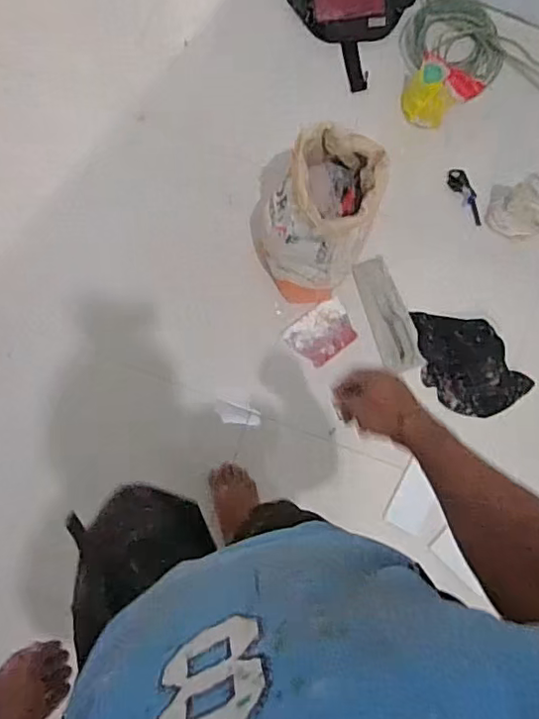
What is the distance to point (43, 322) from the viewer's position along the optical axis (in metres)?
1.419

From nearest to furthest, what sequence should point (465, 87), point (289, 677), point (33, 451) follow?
point (289, 677)
point (465, 87)
point (33, 451)

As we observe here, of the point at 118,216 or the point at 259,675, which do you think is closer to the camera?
the point at 259,675

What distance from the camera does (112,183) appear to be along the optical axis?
4.576ft

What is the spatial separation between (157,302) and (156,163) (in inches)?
13.99

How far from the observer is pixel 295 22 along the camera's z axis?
1.469 meters

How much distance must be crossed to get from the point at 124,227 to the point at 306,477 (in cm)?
78.9

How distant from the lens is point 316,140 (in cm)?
112.5

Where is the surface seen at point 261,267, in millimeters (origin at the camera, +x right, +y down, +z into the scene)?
(-26, -231, 1420)

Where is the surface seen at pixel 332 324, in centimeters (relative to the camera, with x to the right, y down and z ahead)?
(15.2, -8.7, 141.8)

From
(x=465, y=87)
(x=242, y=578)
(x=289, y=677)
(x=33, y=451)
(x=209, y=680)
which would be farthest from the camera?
(x=33, y=451)

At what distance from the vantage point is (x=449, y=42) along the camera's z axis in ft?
4.840

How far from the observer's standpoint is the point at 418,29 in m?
1.473

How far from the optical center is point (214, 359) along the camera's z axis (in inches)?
57.58

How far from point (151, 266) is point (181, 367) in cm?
27.4

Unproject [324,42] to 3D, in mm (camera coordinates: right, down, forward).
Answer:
(138, -828, 1481)

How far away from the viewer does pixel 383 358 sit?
1437 millimetres

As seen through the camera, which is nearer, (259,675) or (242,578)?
(259,675)

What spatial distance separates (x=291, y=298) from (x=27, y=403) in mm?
739

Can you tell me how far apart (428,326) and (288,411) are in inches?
16.19

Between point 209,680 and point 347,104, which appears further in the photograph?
point 347,104

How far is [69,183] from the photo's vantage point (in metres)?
1.375

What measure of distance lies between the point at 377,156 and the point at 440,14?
617 mm
